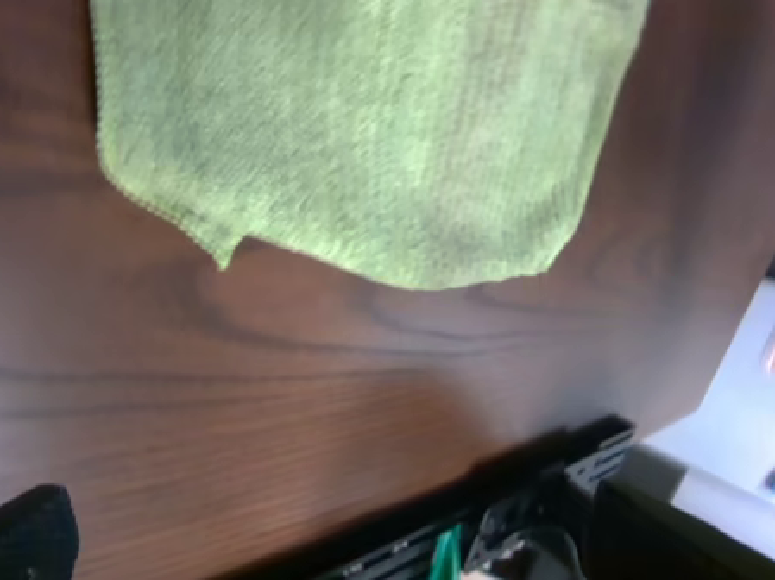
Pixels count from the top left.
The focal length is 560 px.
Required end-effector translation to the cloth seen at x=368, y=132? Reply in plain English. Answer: The arm brings its fingertips to the cloth seen at x=368, y=132 by translating the gripper 21 millimetres right, 37 millimetres up and 172 millimetres forward.
